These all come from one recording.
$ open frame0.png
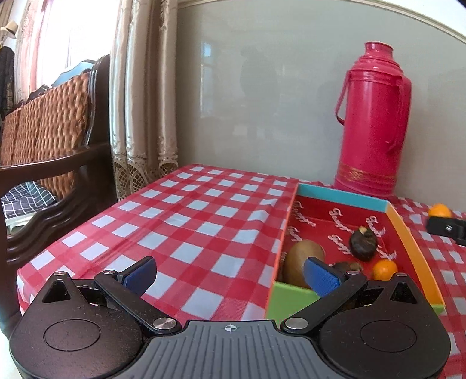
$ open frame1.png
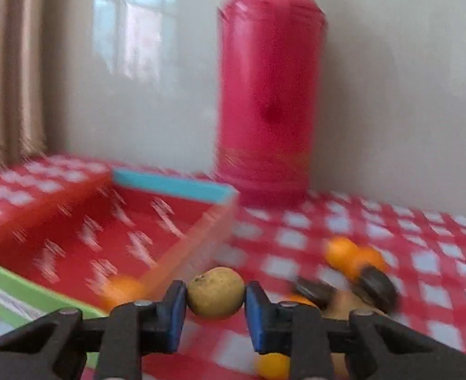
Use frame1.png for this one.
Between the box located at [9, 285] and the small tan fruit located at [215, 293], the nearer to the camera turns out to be the small tan fruit.
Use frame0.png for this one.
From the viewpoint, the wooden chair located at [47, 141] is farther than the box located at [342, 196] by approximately 362 millimeters.
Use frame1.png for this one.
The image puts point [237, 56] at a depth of 430 millimeters.
